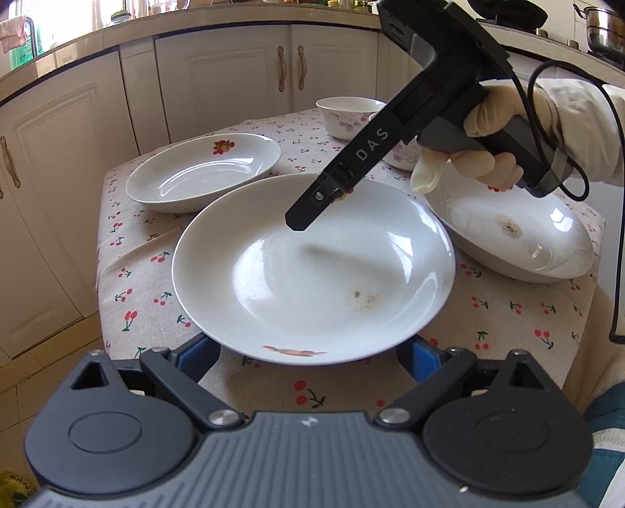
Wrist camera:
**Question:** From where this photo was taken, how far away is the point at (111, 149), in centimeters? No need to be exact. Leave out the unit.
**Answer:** 55

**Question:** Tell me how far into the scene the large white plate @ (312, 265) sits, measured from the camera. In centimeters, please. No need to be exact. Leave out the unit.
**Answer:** 20

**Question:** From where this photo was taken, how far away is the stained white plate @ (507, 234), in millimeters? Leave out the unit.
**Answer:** 221

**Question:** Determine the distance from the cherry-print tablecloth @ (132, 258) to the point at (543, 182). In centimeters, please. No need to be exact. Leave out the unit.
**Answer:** 33

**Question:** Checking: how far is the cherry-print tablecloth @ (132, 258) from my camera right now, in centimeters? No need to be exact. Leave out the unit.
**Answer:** 22

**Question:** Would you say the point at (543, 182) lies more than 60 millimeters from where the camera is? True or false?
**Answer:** True

